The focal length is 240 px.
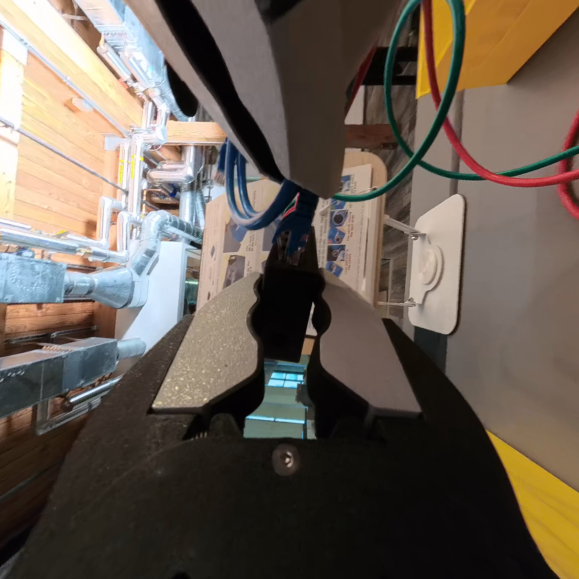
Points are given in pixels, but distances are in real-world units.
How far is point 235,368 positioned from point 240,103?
8.6 cm

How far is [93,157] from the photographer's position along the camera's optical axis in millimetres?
2767

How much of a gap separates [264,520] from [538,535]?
0.22 metres

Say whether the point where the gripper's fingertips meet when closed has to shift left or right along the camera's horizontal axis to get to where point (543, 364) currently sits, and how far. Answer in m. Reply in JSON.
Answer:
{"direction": "right", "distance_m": 0.246}

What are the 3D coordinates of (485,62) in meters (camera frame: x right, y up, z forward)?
(0.223, 0.258, 0.276)

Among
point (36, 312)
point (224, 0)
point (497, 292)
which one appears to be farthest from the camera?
point (36, 312)

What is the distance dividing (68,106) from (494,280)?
12.262ft

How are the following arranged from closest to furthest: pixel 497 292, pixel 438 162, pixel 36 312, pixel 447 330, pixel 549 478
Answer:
pixel 549 478, pixel 497 292, pixel 447 330, pixel 438 162, pixel 36 312

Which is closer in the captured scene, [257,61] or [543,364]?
[257,61]

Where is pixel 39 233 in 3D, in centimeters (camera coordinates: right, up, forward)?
(-191.4, 43.1, 186.1)

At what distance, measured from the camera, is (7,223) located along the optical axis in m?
1.67

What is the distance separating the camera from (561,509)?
17.2 centimetres

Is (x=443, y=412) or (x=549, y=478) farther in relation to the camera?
(x=549, y=478)

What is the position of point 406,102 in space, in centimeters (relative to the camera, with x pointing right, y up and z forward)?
(124.7, 198.3, 257.9)

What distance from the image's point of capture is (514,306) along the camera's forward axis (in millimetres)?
270

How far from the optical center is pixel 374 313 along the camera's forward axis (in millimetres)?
96

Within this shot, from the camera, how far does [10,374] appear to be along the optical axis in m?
1.51

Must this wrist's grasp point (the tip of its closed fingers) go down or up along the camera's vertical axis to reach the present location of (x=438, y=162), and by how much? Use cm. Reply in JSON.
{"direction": "up", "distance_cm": 23.0}

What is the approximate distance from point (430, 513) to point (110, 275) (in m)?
2.93

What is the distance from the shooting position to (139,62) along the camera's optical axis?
7.616ft

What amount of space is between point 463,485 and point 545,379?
27.9 cm

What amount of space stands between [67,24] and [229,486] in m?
3.22

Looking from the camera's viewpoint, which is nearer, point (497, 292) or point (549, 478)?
point (549, 478)

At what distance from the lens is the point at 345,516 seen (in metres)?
0.04

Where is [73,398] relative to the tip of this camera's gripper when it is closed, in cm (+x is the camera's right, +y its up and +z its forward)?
(-171.9, -87.5, 178.7)

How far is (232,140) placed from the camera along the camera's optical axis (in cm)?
9.4

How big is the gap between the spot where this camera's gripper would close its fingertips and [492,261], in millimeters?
308
